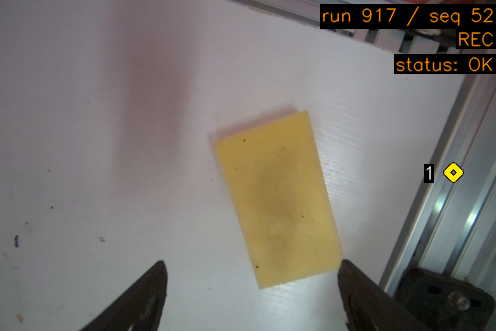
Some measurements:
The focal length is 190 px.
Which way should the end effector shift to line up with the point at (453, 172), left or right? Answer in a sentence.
To bring the tool in line with the point at (453, 172), nudge it right.
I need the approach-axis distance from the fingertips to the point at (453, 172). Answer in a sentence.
Along the gripper's pointing direction, the point at (453, 172) lies ahead of the fingertips by 6.5 centimetres.
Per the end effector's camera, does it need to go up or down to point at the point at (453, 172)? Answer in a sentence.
For the fingers to point right at the point at (453, 172), the wrist-cam view says move up.
